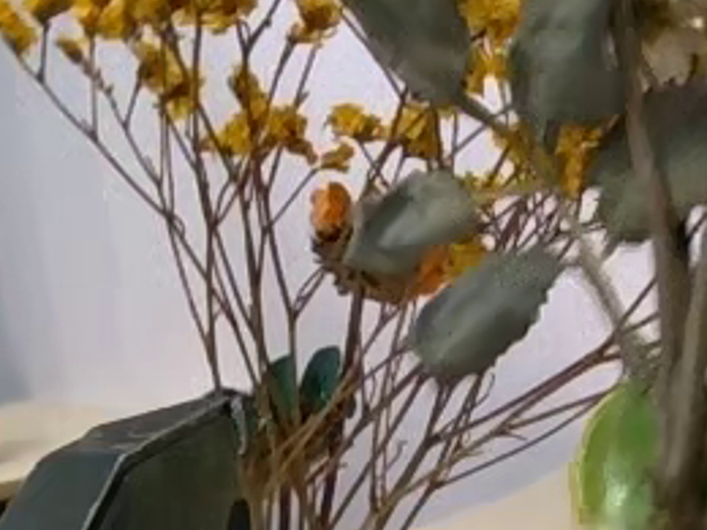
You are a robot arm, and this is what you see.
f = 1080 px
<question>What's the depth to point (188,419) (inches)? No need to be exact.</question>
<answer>Looks like 4 inches.</answer>
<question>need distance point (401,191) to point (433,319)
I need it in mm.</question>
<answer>~29 millimeters</answer>
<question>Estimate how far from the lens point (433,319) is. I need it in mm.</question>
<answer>Close to 165 millimeters.</answer>
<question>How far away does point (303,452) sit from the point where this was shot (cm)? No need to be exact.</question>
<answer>I'd say 24 centimeters.</answer>
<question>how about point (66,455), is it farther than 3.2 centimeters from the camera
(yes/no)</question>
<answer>yes</answer>
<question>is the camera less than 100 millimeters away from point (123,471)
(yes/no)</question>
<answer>yes</answer>
